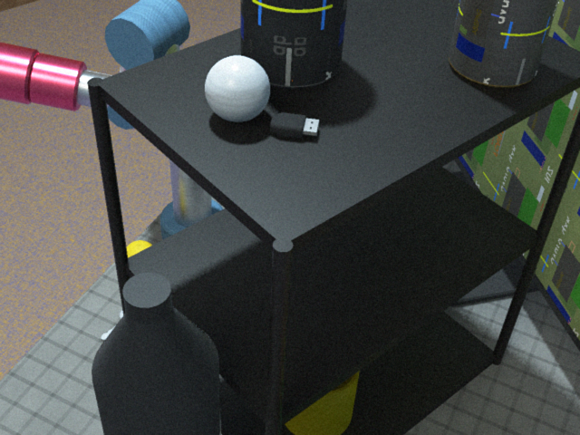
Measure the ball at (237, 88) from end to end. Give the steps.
Actual size ≈ 4.1 cm
Opposite edges: (214, 65), (260, 112)
Size in pixels = sqrt((260 - 214)^2 + (112 - 65)^2) = 66 px
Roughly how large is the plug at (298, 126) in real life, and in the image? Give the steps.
Actual size ≈ 3.0 cm
Opposite edges: (271, 123), (317, 128)
Size in pixels = sqrt((317 - 271)^2 + (128 - 123)^2) = 46 px
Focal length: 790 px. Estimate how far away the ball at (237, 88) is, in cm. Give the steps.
Distance from the camera = focal length * actual size / size in pixels = 790 * 4.1 / 66 = 49.1 cm
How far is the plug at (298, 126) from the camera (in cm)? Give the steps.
Distance from the camera = focal length * actual size / size in pixels = 790 * 3.0 / 46 = 51.5 cm
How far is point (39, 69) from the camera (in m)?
1.01
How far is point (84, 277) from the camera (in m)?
2.16
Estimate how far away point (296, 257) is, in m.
0.69
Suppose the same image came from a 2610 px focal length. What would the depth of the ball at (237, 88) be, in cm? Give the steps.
Distance from the camera = focal length * actual size / size in pixels = 2610 * 4.1 / 66 = 162.1 cm
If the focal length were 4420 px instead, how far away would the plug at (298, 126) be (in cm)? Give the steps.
Distance from the camera = focal length * actual size / size in pixels = 4420 * 3.0 / 46 = 288.3 cm
